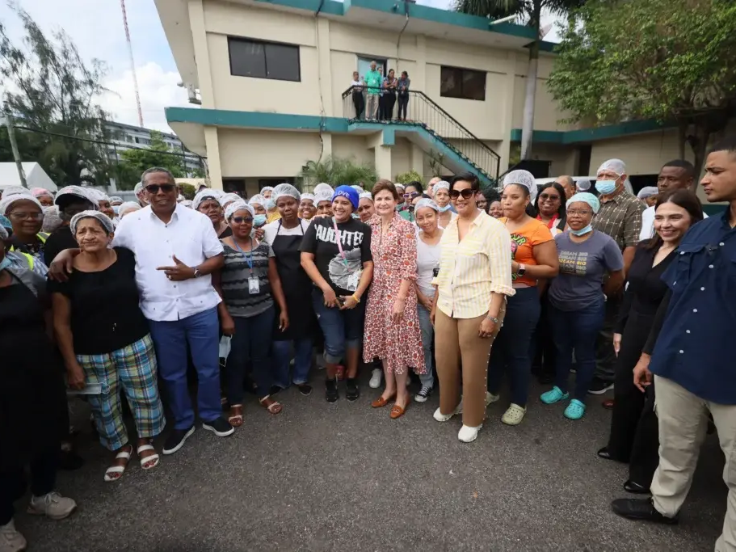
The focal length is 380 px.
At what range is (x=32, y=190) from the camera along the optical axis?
5394mm

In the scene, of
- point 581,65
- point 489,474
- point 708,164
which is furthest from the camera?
point 581,65

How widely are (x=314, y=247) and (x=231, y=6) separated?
11991 millimetres

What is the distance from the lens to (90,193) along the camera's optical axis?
344 centimetres

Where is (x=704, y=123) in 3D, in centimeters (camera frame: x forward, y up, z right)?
(1076, 449, 989)

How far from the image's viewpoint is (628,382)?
250cm

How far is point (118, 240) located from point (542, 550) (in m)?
3.43

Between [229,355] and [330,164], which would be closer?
[229,355]

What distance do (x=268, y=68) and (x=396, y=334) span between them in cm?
1232

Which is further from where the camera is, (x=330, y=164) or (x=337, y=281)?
(x=330, y=164)

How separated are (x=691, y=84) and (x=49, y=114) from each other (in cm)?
3265

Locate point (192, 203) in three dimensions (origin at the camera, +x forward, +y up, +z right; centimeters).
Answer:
(465, 88, -212)

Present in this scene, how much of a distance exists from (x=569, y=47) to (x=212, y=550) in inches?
625

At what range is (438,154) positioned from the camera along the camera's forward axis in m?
14.2

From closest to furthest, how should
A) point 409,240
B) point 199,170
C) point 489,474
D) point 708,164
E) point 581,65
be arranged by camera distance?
point 708,164 < point 489,474 < point 409,240 < point 581,65 < point 199,170

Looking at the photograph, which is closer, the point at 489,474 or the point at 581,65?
the point at 489,474

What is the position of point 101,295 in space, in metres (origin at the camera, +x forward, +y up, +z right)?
(2.61, -0.13, -1.80)

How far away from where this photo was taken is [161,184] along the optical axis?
2.78m

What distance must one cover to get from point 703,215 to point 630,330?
86 cm

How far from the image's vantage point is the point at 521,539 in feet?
7.00

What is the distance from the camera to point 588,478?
2.55 meters

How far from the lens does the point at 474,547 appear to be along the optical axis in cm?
210

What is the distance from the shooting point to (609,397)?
353cm
